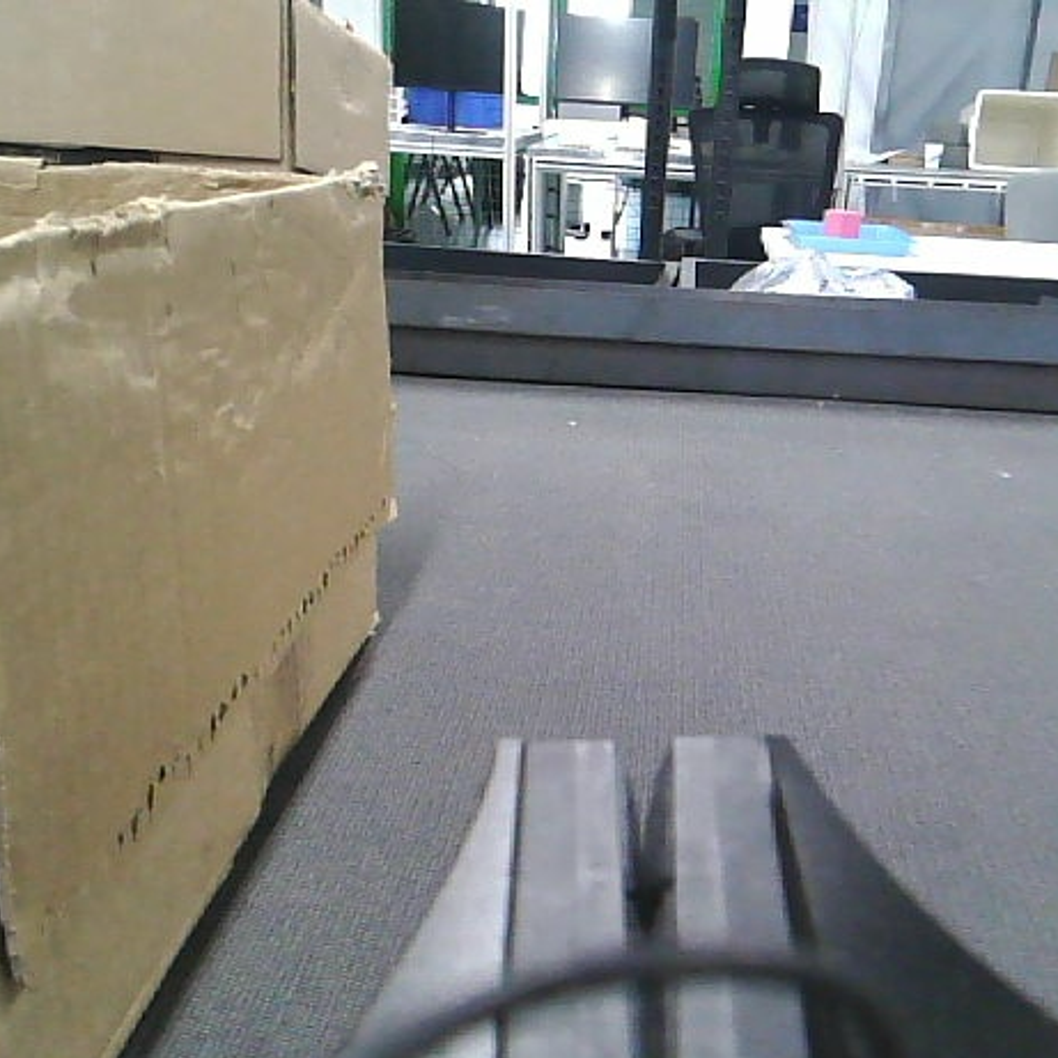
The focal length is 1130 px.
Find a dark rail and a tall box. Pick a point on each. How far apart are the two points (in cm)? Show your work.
Dark rail: at (868, 343), depth ≈ 92.0 cm
Tall box: at (159, 506), depth ≈ 27.7 cm
Gap across the image ≈ 33.2 cm
Depth gap = 92.0 - 27.7 = 64.3 cm
Straight-line distance = √(gap across the image² + depth gap²) = √(33.2² + 64.3²) = 72.4 cm
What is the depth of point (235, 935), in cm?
32.9
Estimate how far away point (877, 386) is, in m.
0.94
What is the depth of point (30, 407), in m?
0.22
